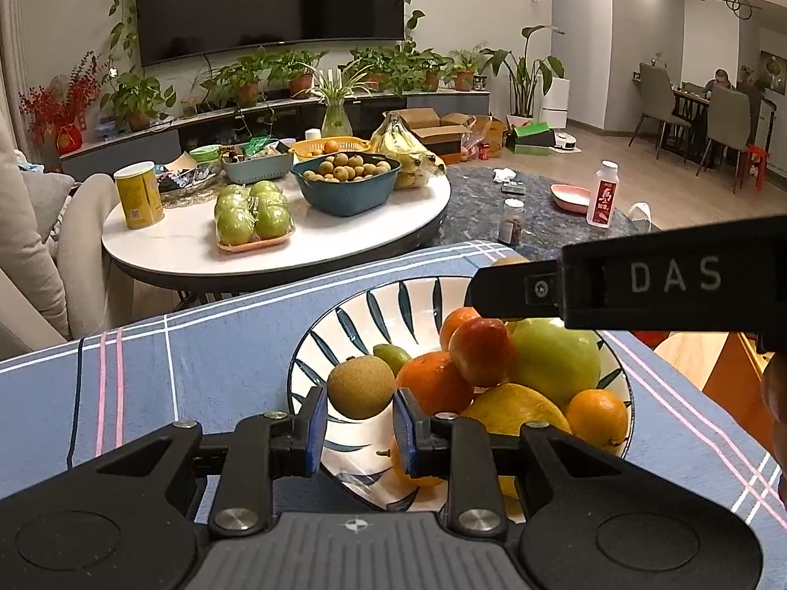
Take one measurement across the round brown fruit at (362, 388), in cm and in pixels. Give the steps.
Physical size ≈ 2.2 cm
Edges: (348, 360), (375, 415)
Size in the image = sqrt((375 - 348)^2 + (415 - 360)^2) = 61 px
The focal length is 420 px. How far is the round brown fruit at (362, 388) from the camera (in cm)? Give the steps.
Depth = focal length * physical size / size in the image = 420 * 2.2 / 61 = 15.1 cm
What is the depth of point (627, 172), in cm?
263.8
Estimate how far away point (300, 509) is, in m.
0.18
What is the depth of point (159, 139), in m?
1.92
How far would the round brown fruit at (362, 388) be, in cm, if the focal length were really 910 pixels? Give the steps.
Depth = focal length * physical size / size in the image = 910 * 2.2 / 61 = 32.8 cm
